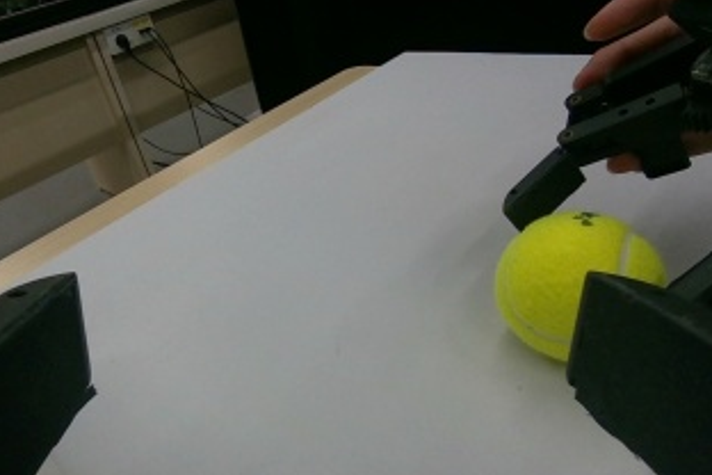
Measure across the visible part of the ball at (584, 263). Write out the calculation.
Real size ~ 6.4 cm
Edges: (507, 324), (629, 228)
Size in pixels = sqrt((629 - 507)**2 + (324 - 228)**2) = 155 px
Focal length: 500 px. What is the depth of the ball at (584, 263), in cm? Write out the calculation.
Distance from the camera = focal length * real size / size in pixels = 500 * 6.4 / 155 = 20.6 cm
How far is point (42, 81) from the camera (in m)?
1.395
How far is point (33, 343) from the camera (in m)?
0.073
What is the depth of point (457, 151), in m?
0.441
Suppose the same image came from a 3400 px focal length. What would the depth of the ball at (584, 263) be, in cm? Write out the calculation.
Distance from the camera = focal length * real size / size in pixels = 3400 * 6.4 / 155 = 140.4 cm
